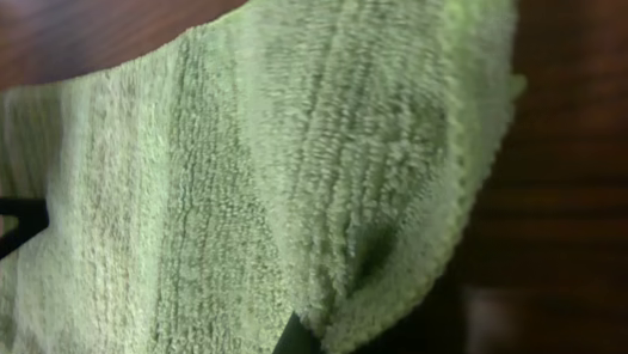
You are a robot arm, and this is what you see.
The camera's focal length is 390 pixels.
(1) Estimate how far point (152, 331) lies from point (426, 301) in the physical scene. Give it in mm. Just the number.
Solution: 108
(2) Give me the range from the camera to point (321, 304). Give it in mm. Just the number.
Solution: 84
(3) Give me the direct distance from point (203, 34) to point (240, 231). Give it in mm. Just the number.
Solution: 72
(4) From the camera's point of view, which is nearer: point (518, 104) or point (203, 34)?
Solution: point (518, 104)
